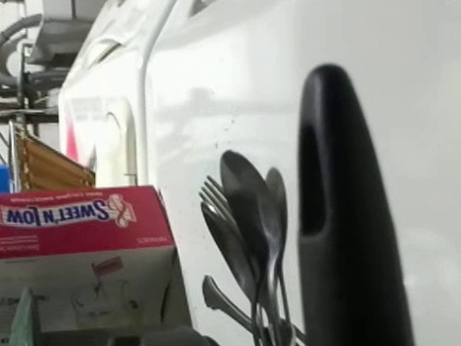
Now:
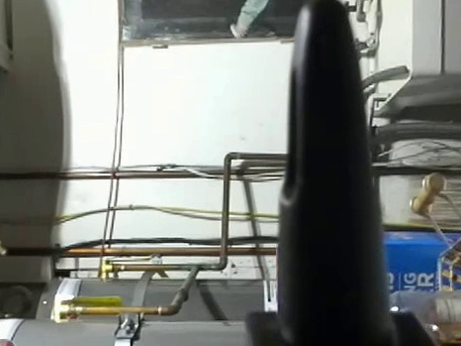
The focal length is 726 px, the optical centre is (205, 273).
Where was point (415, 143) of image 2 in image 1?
hidden
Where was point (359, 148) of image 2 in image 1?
moved
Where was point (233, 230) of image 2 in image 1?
out of view
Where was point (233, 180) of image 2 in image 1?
out of view
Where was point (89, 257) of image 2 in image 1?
out of view
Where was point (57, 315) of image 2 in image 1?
out of view
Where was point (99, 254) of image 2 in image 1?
out of view
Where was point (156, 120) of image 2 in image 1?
out of view
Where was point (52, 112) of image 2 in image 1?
out of view
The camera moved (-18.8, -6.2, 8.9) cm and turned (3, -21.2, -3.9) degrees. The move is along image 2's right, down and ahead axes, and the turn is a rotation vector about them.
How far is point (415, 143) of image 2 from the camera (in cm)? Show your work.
Match in image 1: hidden, so can't triangulate
Estimated depth ≈ 231.1 cm
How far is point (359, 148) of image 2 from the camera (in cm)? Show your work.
Match in image 1: it moved, so can't triangulate
Estimated depth ≈ 13.8 cm
